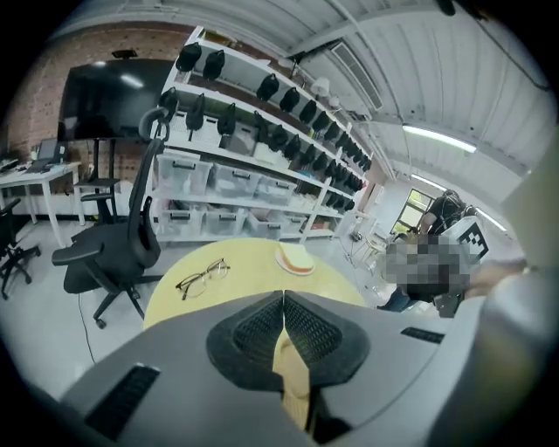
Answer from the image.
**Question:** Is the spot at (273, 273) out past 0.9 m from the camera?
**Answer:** no

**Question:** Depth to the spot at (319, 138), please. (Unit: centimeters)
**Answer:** ~163.6 cm

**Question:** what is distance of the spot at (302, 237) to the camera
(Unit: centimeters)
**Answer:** ~214.8 cm

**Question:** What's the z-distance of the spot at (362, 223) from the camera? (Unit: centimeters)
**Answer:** ~366.9 cm

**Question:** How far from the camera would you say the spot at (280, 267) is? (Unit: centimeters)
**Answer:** ~41.3 cm

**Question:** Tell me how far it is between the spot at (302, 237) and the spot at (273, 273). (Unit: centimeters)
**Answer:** ~180.6 cm

